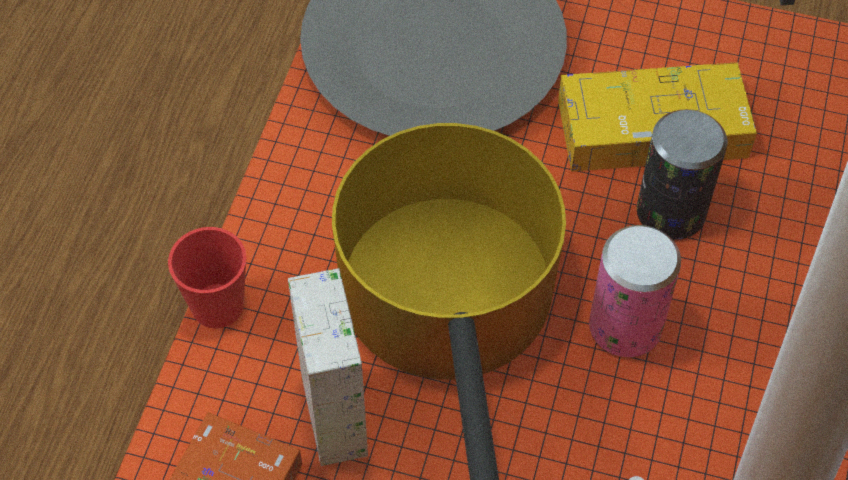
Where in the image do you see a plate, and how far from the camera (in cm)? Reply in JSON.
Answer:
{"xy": [433, 59], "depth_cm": 150.5}

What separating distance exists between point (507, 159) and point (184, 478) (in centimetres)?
39.8

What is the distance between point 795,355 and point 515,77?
750 millimetres

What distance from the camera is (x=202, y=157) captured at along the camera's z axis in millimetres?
2358

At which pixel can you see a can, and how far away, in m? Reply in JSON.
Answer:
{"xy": [681, 172], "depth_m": 1.299}

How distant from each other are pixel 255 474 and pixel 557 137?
1.509 ft

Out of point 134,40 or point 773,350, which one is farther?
point 134,40

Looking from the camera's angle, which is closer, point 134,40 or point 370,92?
point 370,92

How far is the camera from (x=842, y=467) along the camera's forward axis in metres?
1.269

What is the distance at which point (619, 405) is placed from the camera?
4.264 feet

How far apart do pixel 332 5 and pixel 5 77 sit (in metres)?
1.093

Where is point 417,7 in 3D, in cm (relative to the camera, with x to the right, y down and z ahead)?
(-0.7, -24.2, 154.3)

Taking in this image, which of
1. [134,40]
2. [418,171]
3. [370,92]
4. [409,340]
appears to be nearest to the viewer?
[409,340]

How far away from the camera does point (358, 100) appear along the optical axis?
146.4 cm

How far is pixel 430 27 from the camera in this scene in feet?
5.015

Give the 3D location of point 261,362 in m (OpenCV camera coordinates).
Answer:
(-0.145, 0.109, 1.322)

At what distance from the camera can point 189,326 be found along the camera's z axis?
4.400 ft

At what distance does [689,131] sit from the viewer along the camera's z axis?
1310mm

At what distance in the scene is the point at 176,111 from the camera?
7.899ft
